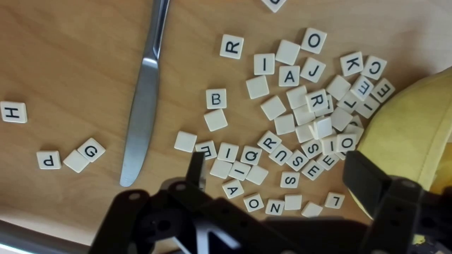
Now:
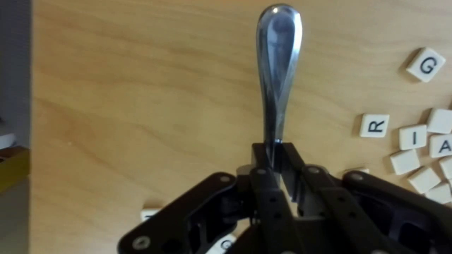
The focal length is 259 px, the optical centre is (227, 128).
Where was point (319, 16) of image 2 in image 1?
out of view
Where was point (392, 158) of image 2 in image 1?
[247, 84]
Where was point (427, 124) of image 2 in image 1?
[275, 53]
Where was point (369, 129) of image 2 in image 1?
[226, 49]
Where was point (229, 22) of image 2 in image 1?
out of view
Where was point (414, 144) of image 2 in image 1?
[264, 70]
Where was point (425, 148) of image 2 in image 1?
[274, 76]
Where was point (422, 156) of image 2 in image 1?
[274, 84]
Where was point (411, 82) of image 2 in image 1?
[263, 10]
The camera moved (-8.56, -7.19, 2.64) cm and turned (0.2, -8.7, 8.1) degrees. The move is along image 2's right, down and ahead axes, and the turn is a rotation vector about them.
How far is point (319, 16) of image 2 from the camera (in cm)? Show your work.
In image 1: out of view, so can't triangulate
Depth ≈ 17.8 cm
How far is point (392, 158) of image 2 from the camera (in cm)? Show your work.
In image 1: (247, 84)
Lens distortion: small
With the camera's turn undone = (247, 84) rotated by (-0.2, 8.7, -8.1) degrees = (281, 79)
Shift in x = 281 - 392 = -111 px
Pixels from centre = 281 - 227 = 54 px
Depth = (focal length * move right - pixels from centre * move ahead) / shift = (259 * (-8.56) - 54 * 2.64) / (-111) = (-2217.04 - 142.56) / (-111) = -2359.6 / (-111) = 21.3 cm
